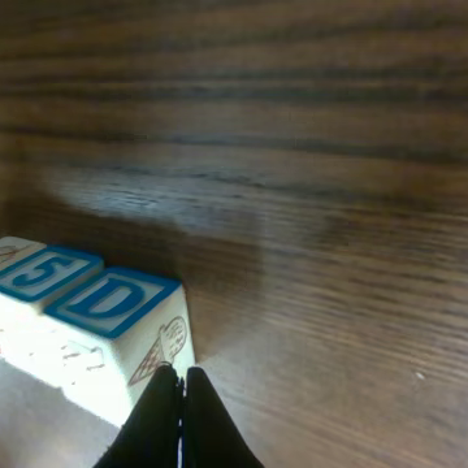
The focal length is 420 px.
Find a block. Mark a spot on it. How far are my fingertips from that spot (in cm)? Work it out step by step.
Where the fingertips would meet: pixel (177, 387), depth ≈ 9.5 cm
Block: pixel (120, 326), depth ≈ 10.8 cm
Ahead = object depth - fingertip depth = 10.8 - 9.5 = 1.3 cm
Right of the fingertips ≈ -1.5 cm
Down from the fingertips ≈ -1.1 cm
Straight-line distance = √(ahead² + right² + down²) = √(1.3² + (-1.5)² + (-1.1)²) = 2.3 cm
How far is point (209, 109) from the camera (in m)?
0.097
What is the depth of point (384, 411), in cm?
10.1
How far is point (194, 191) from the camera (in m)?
0.109
